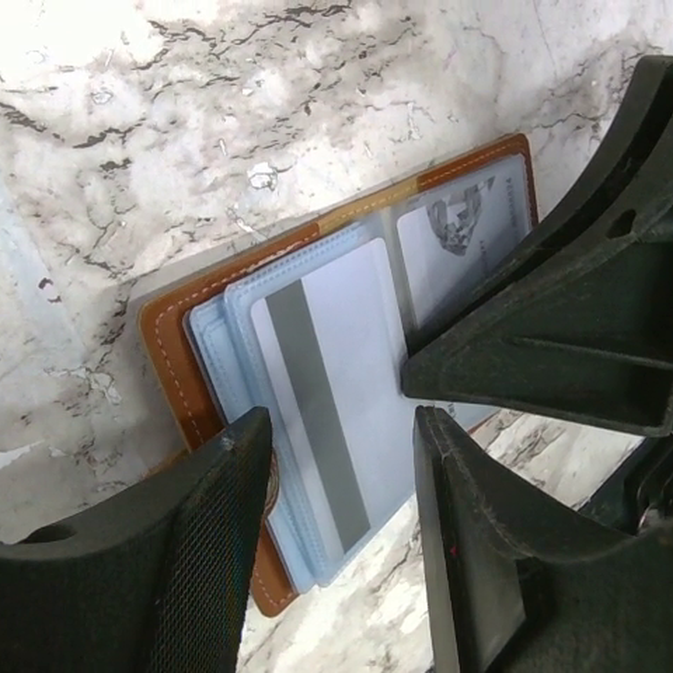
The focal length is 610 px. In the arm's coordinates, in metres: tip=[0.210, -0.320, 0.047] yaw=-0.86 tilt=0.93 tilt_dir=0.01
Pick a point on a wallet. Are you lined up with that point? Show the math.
Wallet: pixel (211, 316)
Spot straight below the gripper: (284, 396)
Error right in the image ≈ -0.020 m
Error up in the image ≈ 0.024 m
Image right, in the arm's axes = (cos(yaw), sin(yaw)) = (cos(-0.86), sin(-0.86)) = (0.652, -0.758)
Image up, in the arm's axes = (-sin(yaw), cos(yaw)) = (0.758, 0.652)
Move = error right · image right + error up · image up = -0.020 · (0.652, -0.758) + 0.024 · (0.758, 0.652) = (0.005, 0.031) m
New position = tip + move = (0.210, -0.320) + (0.005, 0.031) = (0.215, -0.289) m
Length of the move = √(0.005² + 0.031²) = 0.031 m
Lined up (within 0.02 m)? 0.031 ≥ 0.02, so no
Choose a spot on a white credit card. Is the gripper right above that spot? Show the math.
White credit card: pixel (327, 323)
Spot straight below the gripper: (284, 396)
Error right in the image ≈ 0.016 m
Error up in the image ≈ 0.018 m
Image right, in the arm's axes = (cos(yaw), sin(yaw)) = (cos(-0.86), sin(-0.86)) = (0.652, -0.758)
Image up, in the arm's axes = (-sin(yaw), cos(yaw)) = (0.758, 0.652)
Move = error right · image right + error up · image up = 0.016 · (0.652, -0.758) + 0.018 · (0.758, 0.652) = (0.024, 0.000) m
New position = tip + move = (0.210, -0.320) + (0.024, 0.000) = (0.234, -0.320) m
Length of the move = √(0.024² + 0.000²) = 0.024 m
Lined up (within 0.02 m)? 0.024 ≥ 0.02, so no
